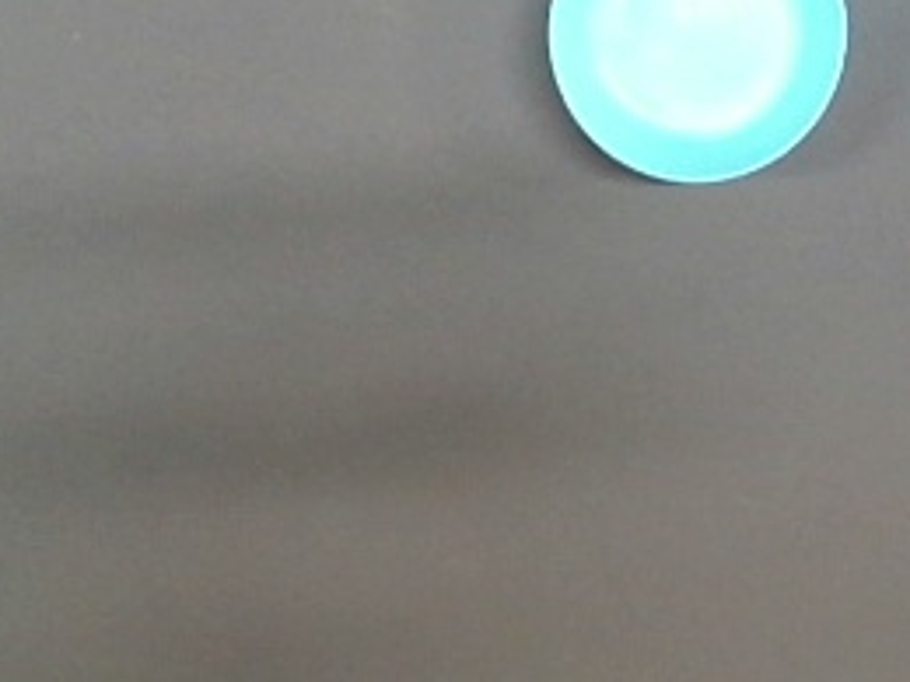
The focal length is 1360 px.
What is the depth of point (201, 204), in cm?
60.9
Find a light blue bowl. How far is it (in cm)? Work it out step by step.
Position in the image: (701, 1)
Endpoints: (551, 31), (845, 31)
Size in pixels = 845 - 551 = 294 px
Actual size ≈ 12.2 cm
Distance from the camera = focal length × actual size / size in pixels = 1360 × 12.2 / 294 = 56.4 cm
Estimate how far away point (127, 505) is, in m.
0.64
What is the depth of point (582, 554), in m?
0.64
